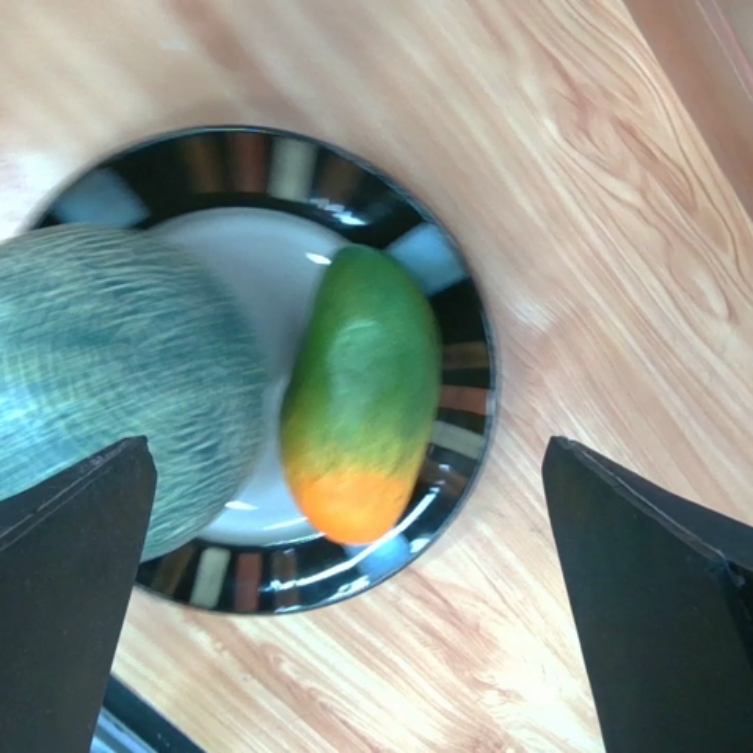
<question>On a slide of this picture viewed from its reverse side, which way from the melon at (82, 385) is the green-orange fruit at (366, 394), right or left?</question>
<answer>Left.</answer>
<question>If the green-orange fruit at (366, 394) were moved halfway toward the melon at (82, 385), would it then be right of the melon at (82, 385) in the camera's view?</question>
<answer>Yes.</answer>
